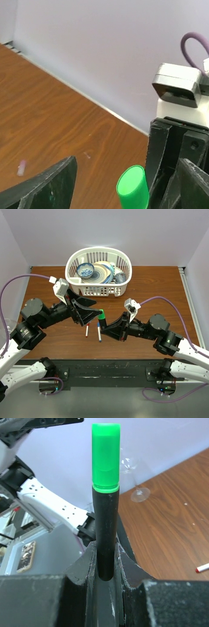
(1) The green cap near (133, 194), left or right of the fingertips, and how much?
Solution: Right by 0.004 m
(2) depth from camera for the green cap near (133, 194)
A: 0.727 m
B: 0.154 m
C: 0.433 m
D: 0.258 m
Solution: B
